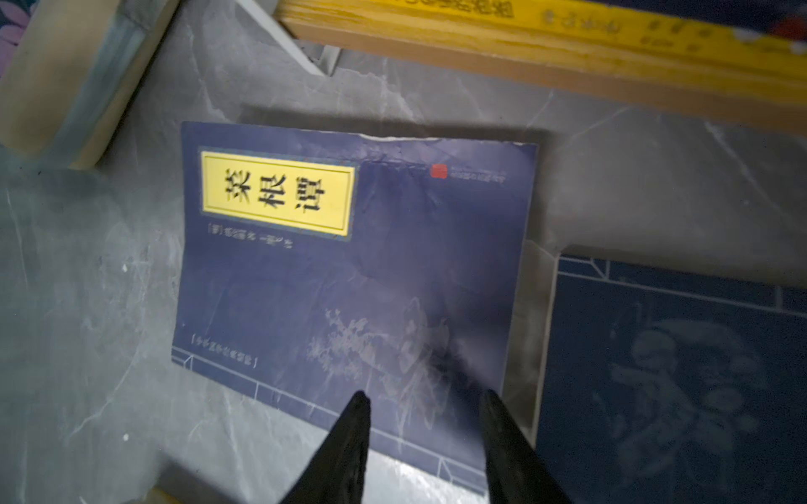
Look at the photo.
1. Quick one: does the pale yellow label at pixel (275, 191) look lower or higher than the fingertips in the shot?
Higher.
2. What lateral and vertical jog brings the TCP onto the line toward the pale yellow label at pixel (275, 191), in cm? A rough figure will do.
Left 7 cm, then up 4 cm.
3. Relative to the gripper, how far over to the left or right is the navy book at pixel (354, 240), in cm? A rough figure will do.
Left 3 cm.
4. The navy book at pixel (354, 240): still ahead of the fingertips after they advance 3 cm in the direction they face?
Yes.
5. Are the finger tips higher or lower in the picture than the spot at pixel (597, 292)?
Lower.
